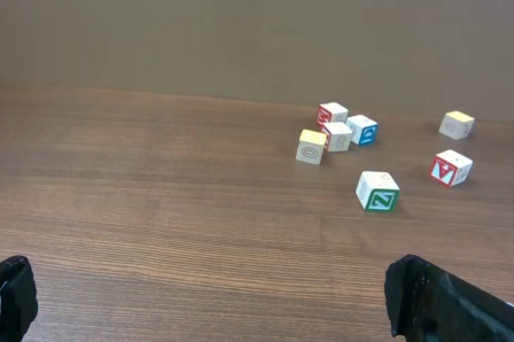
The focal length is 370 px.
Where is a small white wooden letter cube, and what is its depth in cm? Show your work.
Position in the image: (312, 140)
Edges: (307, 162), (314, 131)
Size in pixels = √((314 - 307)² + (162 - 131)²) = 32 px
Real size ≈ 4.0 cm
Depth = focal length × real size / size in pixels = 370 × 4.0 / 32 = 46.2 cm
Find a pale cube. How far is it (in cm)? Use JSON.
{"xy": [458, 123], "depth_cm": 53.9}
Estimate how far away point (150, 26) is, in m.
0.58
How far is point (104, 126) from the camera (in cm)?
51.4
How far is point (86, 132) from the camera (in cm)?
49.8
